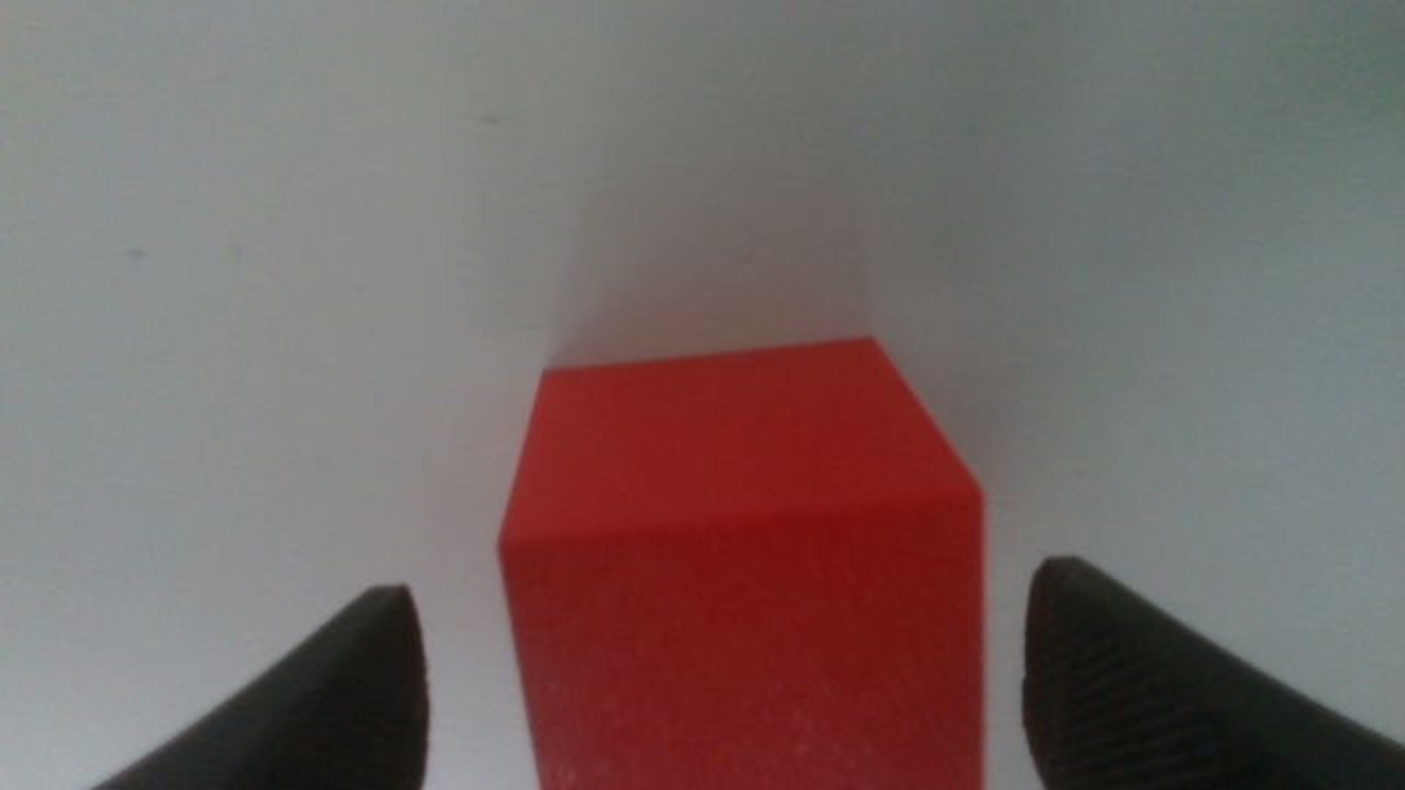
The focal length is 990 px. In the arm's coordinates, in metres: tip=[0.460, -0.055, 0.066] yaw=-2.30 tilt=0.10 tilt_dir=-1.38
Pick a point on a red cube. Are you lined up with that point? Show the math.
Red cube: at (743, 560)
Going straight down, the gripper lands at: (744, 638)
Offset right in the picture ≈ -0.001 m
Offset up in the picture ≈ 0.018 m
Picture right, in the arm's axes = (cos(yaw), sin(yaw)) = (cos(-2.30), sin(-2.30)) = (-0.666, -0.746)
Picture up, in the arm's axes = (-sin(yaw), cos(yaw)) = (0.746, -0.666)
Move = offset right * picture right + offset up * picture up = -0.001 * (-0.666, -0.746) + 0.018 * (0.746, -0.666) = (0.014, -0.011) m
Goal = tip + move = (0.460, -0.055) + (0.014, -0.011) = (0.474, -0.066) m
Distance to move = sqrt(0.014^2 + (-0.011)^2) = 0.018 m
Lined up (within 0.02 m)? 0.018 < 0.02, so yes
